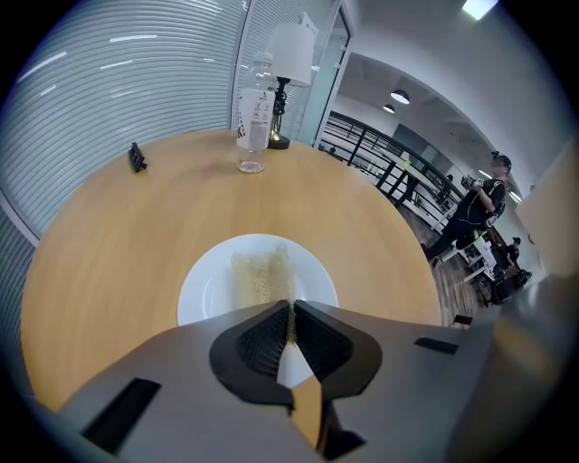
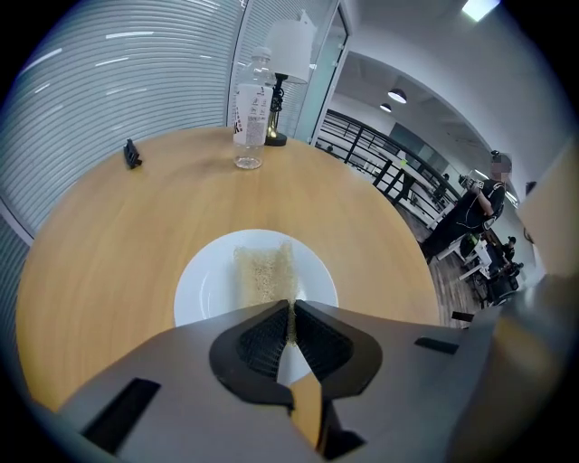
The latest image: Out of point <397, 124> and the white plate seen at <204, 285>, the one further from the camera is point <397, 124>.
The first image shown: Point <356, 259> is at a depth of 19 cm.
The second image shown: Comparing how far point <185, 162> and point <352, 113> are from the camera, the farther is point <352, 113>.
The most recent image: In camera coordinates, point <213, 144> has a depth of 33 cm.
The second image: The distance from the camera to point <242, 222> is 18 cm.
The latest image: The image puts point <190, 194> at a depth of 19 cm.
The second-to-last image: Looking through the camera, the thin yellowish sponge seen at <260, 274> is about 13 cm away.
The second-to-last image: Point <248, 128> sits 20 cm from the camera.
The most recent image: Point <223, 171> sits 25 cm from the camera.
